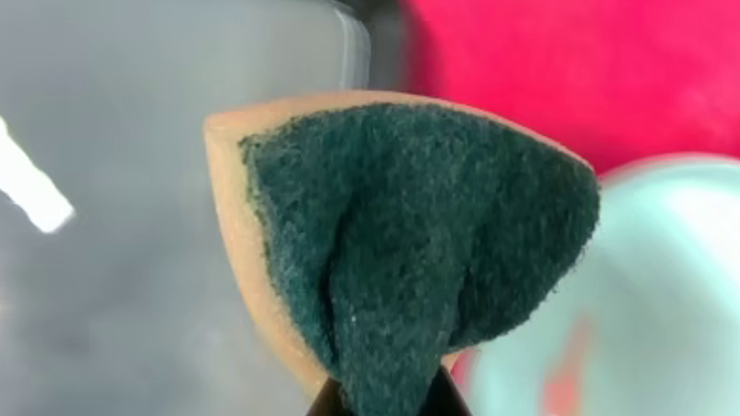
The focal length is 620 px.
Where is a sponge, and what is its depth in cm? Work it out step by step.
Position in the image: (422, 207)
Opposite edges: (297, 334), (594, 221)
Size in the image = √((594 - 297)² + (334 - 221)²) = 318 px
Actual size ≈ 4.5 cm
Distance = focal length × actual size / size in the image = 620 × 4.5 / 318 = 8.8 cm
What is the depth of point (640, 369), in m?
0.244
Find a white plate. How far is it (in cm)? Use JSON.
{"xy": [722, 294], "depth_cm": 25.0}
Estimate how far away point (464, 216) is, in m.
0.083
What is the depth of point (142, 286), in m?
0.206
